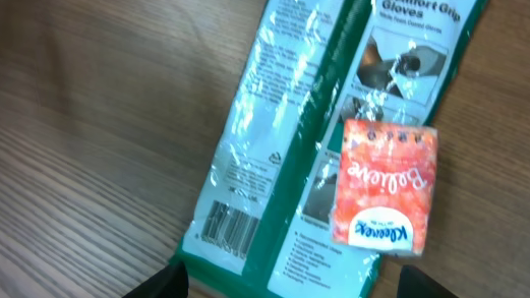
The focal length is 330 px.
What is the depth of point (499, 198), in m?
0.214
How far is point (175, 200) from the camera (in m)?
0.256
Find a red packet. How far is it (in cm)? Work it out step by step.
Position in the image: (389, 159)
Edge pixels: (375, 250), (394, 124)
Span in pixels = sqrt((394 - 375)**2 + (250 - 124)**2) = 127 px
Actual span ~ 7.3 cm
Distance from the camera = focal length * actual span / span in pixels = 330 * 7.3 / 127 = 19.0 cm
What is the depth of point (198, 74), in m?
0.253
